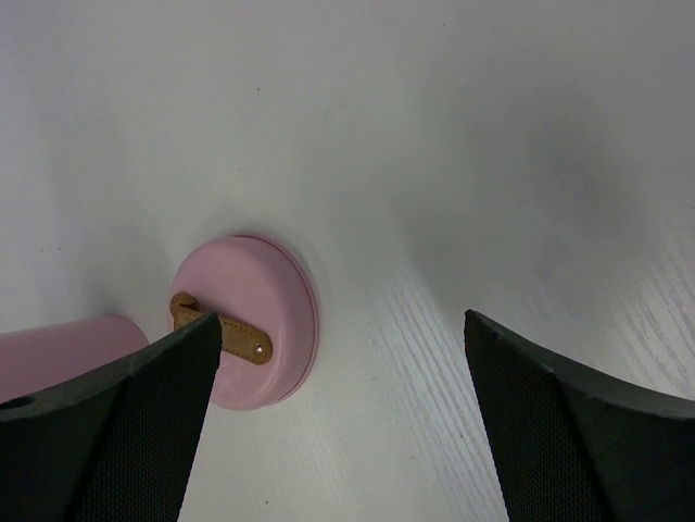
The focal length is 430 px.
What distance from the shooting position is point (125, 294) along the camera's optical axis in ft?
1.08

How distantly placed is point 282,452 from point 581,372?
213mm

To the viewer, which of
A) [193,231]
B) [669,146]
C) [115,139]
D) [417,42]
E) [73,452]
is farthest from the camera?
[115,139]

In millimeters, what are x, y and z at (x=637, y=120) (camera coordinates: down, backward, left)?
(-55, -163, -114)

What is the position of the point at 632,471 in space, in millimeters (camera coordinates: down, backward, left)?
(31, -62, -43)

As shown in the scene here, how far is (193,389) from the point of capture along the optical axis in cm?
12.2

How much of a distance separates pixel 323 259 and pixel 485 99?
11.4 cm

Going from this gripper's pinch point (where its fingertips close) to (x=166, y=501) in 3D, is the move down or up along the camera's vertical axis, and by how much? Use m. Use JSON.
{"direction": "down", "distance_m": 0.038}

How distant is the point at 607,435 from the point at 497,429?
5.3 cm

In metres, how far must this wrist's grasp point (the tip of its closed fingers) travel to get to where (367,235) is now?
0.08

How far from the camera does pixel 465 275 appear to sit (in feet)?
0.65

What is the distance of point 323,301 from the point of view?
23.9cm

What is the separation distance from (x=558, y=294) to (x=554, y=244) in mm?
21

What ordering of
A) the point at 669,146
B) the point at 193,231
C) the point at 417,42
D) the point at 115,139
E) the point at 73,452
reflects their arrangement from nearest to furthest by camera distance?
the point at 73,452
the point at 669,146
the point at 417,42
the point at 193,231
the point at 115,139

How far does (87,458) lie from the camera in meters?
0.07

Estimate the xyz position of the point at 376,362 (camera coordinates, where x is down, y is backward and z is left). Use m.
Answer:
(0.053, -0.224, -0.016)

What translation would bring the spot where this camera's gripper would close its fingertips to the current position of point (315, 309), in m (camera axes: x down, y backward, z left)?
(0.006, -0.091, 0.015)

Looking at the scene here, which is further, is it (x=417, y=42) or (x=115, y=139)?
(x=115, y=139)

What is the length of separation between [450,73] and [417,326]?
122 millimetres

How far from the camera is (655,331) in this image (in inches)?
6.45

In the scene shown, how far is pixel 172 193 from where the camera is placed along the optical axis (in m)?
0.30

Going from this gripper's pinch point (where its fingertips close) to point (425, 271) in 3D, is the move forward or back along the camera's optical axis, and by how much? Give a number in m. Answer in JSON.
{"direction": "forward", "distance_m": 0.059}

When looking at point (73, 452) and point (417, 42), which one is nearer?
point (73, 452)

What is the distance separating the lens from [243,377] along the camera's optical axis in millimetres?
241

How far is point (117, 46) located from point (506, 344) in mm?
350

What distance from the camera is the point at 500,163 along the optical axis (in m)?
0.19
